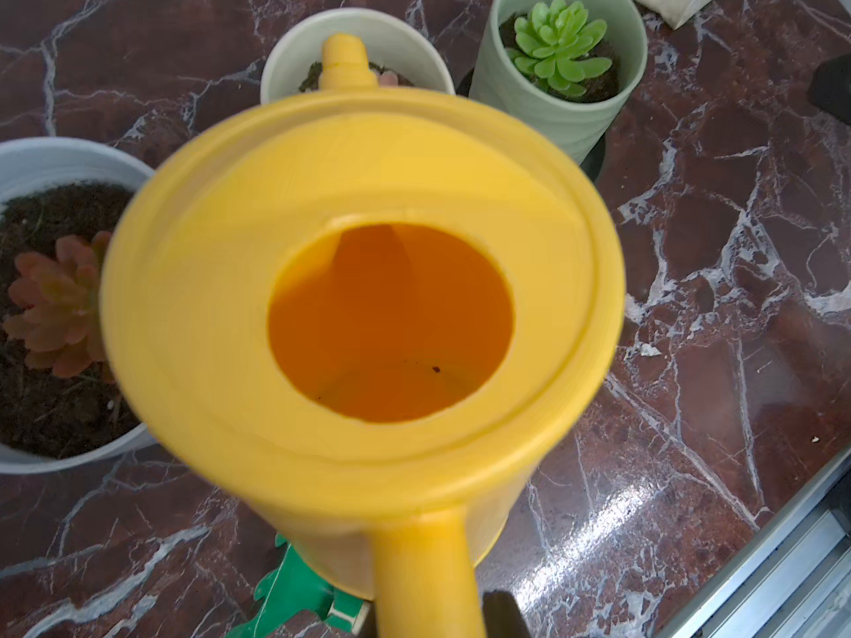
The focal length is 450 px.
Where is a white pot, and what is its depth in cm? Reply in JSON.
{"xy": [571, 122], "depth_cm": 27.5}
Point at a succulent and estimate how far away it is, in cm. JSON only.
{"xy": [558, 36], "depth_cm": 27.8}
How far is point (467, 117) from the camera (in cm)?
8.4
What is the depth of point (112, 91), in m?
0.321
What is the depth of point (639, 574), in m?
0.317
